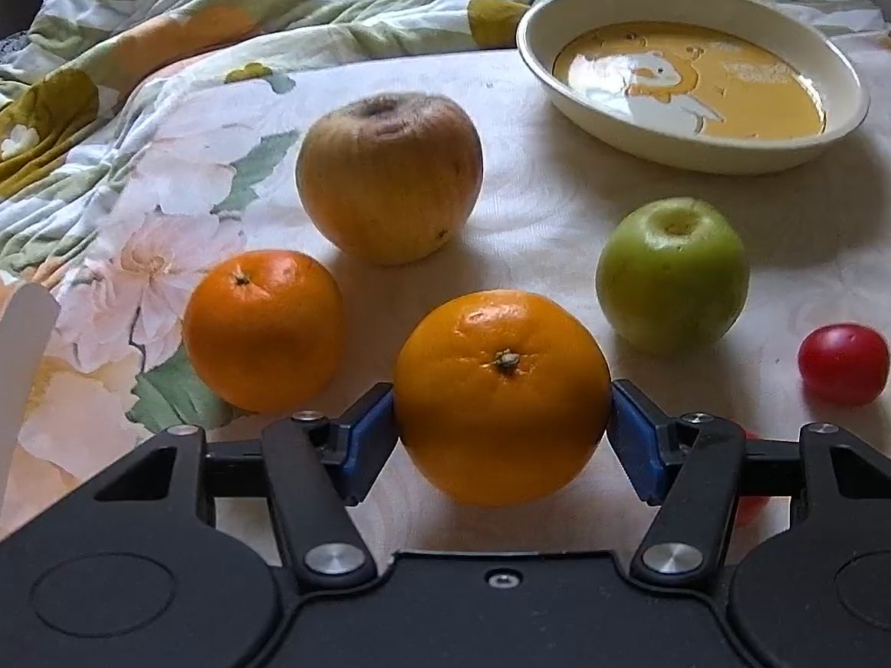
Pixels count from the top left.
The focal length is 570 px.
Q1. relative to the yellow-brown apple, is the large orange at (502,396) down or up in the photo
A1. down

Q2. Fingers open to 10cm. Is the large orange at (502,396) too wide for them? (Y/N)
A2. N

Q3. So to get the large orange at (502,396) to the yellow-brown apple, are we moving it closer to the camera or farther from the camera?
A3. farther

